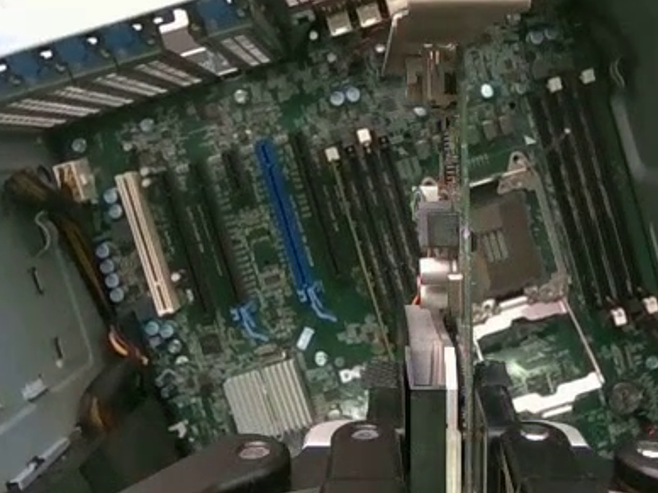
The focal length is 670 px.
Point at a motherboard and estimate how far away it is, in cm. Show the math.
Position in the image: (253, 197)
Edge pixels: (135, 317), (633, 197)
Span in pixels = √((633 − 135)² + (317 − 197)²) = 512 px
Physical span ≈ 30.9 cm
Depth = focal length × physical span / span in pixels = 670 × 30.9 / 512 = 40.4 cm
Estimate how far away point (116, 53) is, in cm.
28.6
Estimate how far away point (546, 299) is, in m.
0.401
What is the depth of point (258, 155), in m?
0.395
